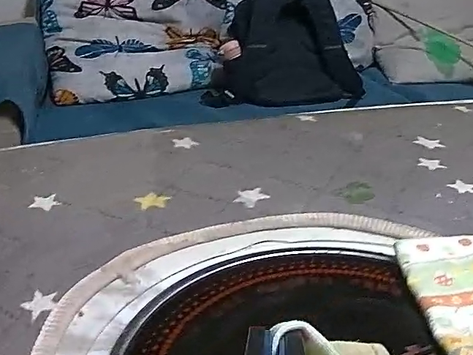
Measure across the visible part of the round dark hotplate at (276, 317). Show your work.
Actual size ≈ 16.4 cm
Edge pixels: (136, 316), (424, 319)
Size in pixels = √((424 - 136)² + (319 - 316)²) = 288 px
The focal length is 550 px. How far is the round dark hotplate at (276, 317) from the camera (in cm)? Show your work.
Depth = focal length × actual size / size in pixels = 550 × 16.4 / 288 = 31.3 cm
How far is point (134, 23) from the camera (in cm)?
159.4
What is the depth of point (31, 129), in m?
1.197
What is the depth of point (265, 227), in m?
0.374
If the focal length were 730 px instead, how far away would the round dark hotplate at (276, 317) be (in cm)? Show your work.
Depth = focal length × actual size / size in pixels = 730 × 16.4 / 288 = 41.6 cm
